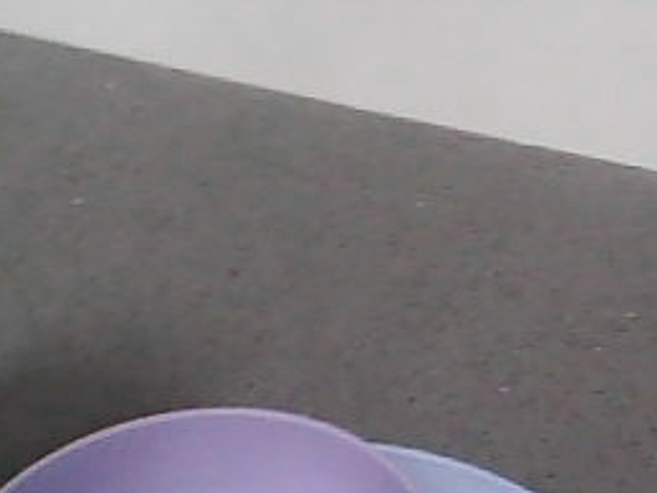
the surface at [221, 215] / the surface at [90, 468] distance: 241 millimetres
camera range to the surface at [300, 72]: 726 millimetres
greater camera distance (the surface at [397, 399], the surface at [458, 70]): the surface at [458, 70]
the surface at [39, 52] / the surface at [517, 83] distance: 285 millimetres
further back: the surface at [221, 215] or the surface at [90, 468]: the surface at [221, 215]
